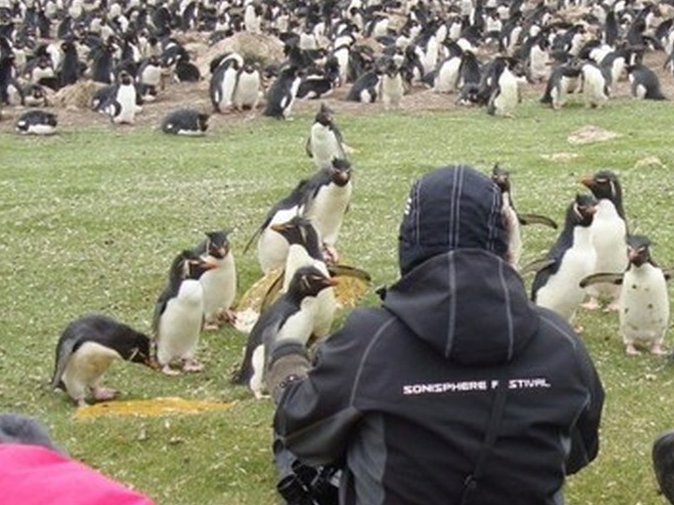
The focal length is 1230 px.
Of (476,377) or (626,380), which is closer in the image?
(476,377)

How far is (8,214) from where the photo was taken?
13.0 metres

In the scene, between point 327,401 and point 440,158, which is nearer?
point 327,401

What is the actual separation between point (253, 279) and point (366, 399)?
6.91 meters

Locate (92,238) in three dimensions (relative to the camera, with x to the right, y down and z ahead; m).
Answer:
(-2.26, -0.12, 11.92)

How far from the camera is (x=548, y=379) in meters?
4.04

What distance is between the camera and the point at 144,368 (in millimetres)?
8668

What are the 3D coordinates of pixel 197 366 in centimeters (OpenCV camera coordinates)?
(-96, 79, 870)

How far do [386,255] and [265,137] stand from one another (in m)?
8.88

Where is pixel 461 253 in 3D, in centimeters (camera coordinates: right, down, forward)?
(40, 0, 397)

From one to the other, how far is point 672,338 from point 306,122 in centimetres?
1334

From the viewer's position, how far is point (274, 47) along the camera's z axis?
2828 cm

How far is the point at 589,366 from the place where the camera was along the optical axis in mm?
4234

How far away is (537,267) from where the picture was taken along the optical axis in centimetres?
916

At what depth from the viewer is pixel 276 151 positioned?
707 inches

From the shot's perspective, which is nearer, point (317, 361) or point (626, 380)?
point (317, 361)

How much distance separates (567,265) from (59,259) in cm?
479

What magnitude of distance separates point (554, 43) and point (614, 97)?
370 cm

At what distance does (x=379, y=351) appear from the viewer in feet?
13.1

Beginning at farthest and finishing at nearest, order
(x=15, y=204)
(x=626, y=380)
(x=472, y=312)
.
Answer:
(x=15, y=204)
(x=626, y=380)
(x=472, y=312)

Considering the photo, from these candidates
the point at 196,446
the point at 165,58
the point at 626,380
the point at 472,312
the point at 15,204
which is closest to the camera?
the point at 472,312

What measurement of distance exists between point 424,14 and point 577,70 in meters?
13.4

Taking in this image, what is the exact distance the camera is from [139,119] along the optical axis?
891 inches
